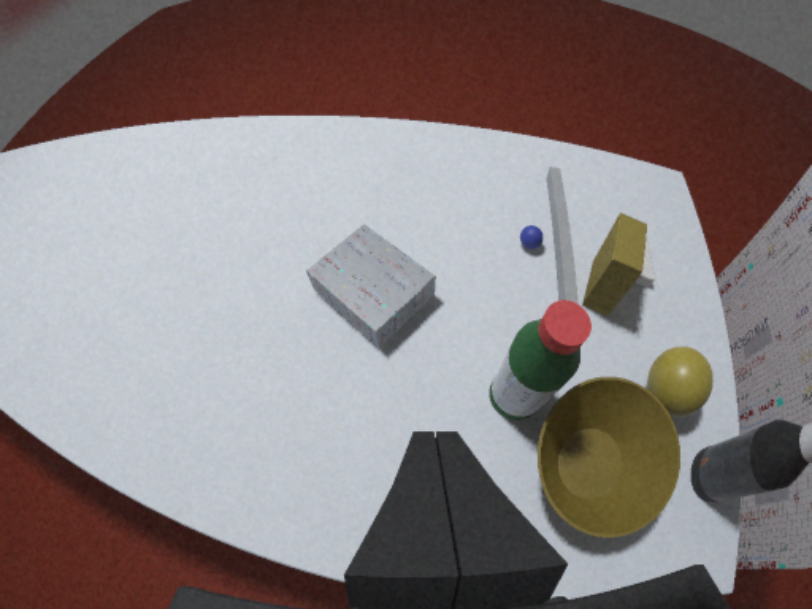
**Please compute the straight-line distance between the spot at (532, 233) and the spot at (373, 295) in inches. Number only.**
7.1

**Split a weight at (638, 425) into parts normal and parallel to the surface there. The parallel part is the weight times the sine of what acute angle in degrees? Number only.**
57

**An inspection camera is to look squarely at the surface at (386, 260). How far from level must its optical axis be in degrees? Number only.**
90

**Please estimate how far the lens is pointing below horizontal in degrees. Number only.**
60

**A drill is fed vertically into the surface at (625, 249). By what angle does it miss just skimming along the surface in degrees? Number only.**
90

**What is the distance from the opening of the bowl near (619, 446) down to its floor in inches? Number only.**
1.9

